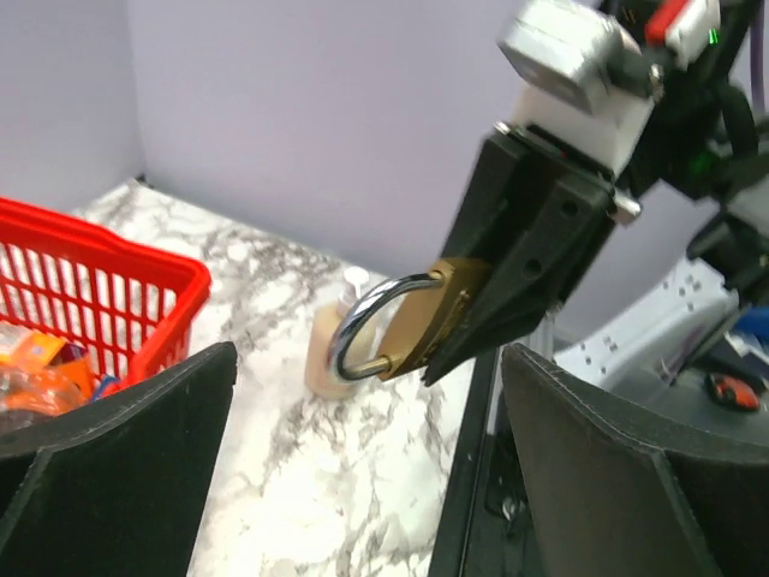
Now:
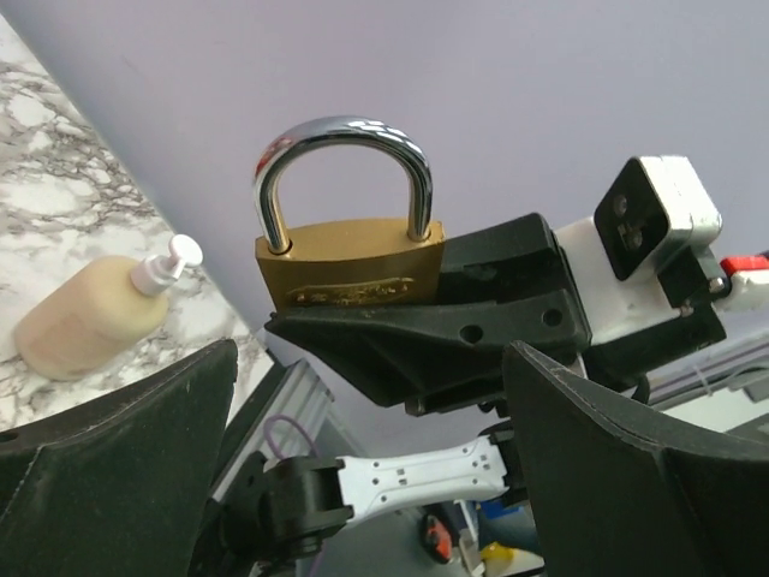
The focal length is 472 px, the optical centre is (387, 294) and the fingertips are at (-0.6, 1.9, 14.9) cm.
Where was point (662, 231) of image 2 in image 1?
[568, 80]
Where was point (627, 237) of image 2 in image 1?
[561, 91]
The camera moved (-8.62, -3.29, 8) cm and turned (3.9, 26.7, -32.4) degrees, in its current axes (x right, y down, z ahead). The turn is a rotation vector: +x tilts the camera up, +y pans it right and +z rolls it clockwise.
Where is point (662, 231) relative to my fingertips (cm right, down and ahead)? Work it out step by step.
Same point in image 1: (568, 80)
Lens distortion: small
With the camera's turn undone = (568, 80) rotated by (-3.9, -26.7, 32.4) degrees = (416, 193)
Parallax in x = 416 - 662 = -246 px
Pixels from centre = 416 - 387 = 29 px
Depth = (focal length · move right - pixels from centre · move ahead) / parallax = (472 · (-8.62) - 29 · 8) / (-246) = (-4068.64 - 232) / (-246) = -4300.64 / (-246) = 17.5 cm
Right of the camera = (x - centre x) · depth / focal length = (662 - 387) · 17.5 / 472 = 10.2 cm
Down from the camera = (y - centre y) · depth / focal length = (231 - 294) · 17.5 / 472 = -2.3 cm
Offset = (right, down, depth) - fingertips = (10.2, -2.3, 17.5) - (-0.6, 1.9, 14.9) = (10.8, -4.2, 2.6) cm
Would closing now pinch that exact spot? no
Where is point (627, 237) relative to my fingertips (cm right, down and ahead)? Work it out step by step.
Same point in image 1: (561, 91)
Lens distortion: small
With the camera's turn undone = (561, 91) rotated by (-3.9, -26.7, 32.4) degrees = (406, 197)
Parallax in x = 406 - 627 = -221 px
Pixels from centre = 406 - 387 = 19 px
Depth = (focal length · move right - pixels from centre · move ahead) / parallax = (472 · (-8.62) - 19 · 8) / (-221) = (-4068.64 - 152) / (-221) = -4220.64 / (-221) = 19.1 cm
Right of the camera = (x - centre x) · depth / focal length = (627 - 387) · 19.1 / 472 = 9.7 cm
Down from the camera = (y - centre y) · depth / focal length = (237 - 294) · 19.1 / 472 = -2.3 cm
Offset = (right, down, depth) - fingertips = (9.7, -2.3, 19.1) - (-0.6, 1.9, 14.9) = (10.3, -4.2, 4.2) cm
Would closing now pinch that exact spot? no
